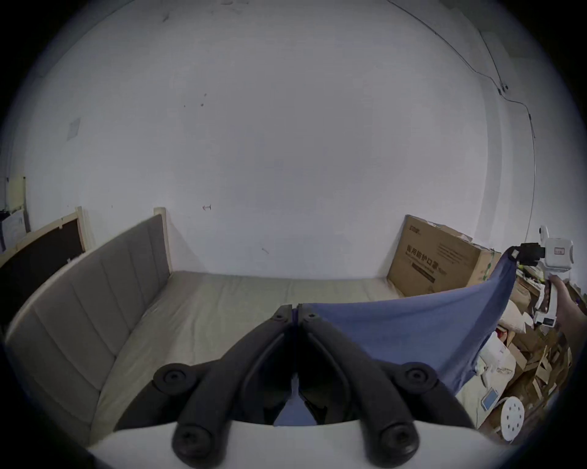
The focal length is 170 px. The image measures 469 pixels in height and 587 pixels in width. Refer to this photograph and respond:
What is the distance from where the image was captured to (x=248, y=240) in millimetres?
938

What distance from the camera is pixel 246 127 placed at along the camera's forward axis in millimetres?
730

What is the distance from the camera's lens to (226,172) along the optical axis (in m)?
0.794

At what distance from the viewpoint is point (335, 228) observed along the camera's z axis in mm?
995

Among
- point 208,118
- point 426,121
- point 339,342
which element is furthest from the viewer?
point 426,121

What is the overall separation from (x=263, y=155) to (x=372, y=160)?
2.012ft

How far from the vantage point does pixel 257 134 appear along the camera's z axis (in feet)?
2.467

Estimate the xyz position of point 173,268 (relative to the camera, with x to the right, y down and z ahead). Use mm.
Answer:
(-753, 206, 907)

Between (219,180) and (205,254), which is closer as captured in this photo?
(219,180)

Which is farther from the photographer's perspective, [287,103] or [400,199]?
[400,199]

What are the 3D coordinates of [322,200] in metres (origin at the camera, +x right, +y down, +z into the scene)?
(0.154, -0.188, 0.925)

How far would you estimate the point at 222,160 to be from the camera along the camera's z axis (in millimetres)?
770

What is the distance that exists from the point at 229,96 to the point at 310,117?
431 millimetres

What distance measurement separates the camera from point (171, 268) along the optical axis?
2.892 ft

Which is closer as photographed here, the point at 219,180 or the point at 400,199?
the point at 219,180

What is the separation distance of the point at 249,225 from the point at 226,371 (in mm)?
894

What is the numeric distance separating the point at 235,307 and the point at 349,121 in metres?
1.116

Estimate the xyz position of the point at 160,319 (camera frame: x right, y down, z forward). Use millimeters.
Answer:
(-573, 362, 543)

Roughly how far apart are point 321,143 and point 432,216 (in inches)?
41.89

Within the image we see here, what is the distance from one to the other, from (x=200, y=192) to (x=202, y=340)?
0.697 m

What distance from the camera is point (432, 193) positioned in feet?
3.379

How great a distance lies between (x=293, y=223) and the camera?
0.944 m

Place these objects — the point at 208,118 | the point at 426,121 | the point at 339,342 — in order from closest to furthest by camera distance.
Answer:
the point at 339,342
the point at 208,118
the point at 426,121
